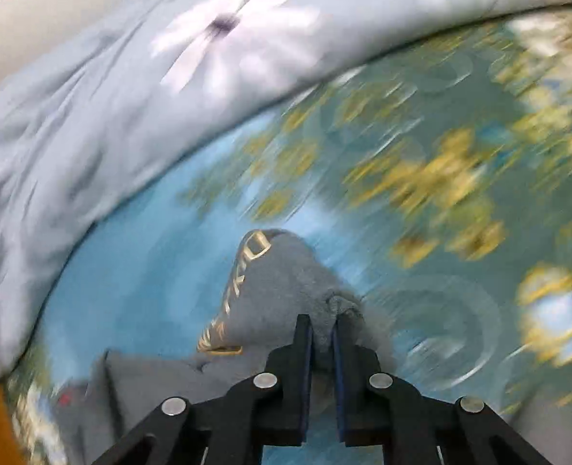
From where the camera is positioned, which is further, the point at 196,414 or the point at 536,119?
the point at 536,119

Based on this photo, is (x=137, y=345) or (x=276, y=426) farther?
(x=137, y=345)

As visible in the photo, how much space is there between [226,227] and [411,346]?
193 mm

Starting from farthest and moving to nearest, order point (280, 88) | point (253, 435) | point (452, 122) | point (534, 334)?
point (280, 88)
point (452, 122)
point (534, 334)
point (253, 435)

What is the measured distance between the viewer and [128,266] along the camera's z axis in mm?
337

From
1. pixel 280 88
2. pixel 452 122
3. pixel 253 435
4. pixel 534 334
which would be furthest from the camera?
pixel 280 88

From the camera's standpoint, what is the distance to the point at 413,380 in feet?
0.57

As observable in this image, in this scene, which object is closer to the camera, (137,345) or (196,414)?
(196,414)

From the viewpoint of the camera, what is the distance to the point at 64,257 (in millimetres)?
391

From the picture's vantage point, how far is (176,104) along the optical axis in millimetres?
318

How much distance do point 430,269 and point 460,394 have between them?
0.10 m

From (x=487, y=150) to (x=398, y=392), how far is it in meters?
0.22

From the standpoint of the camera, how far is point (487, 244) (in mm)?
180

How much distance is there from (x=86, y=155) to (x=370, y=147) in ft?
1.20

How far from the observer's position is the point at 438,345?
0.17 m

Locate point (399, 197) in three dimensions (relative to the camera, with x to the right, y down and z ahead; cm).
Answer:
(8.6, -2.7, 21.4)

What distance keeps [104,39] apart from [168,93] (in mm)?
411

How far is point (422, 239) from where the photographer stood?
0.20 metres

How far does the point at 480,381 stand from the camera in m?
0.16

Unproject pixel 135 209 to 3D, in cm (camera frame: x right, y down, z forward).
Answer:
(-20.1, -3.1, 35.9)

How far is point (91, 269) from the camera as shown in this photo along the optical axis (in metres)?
0.37

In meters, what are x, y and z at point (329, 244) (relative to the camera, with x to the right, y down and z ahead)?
(0.033, 0.009, 0.224)

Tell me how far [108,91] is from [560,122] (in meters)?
0.54
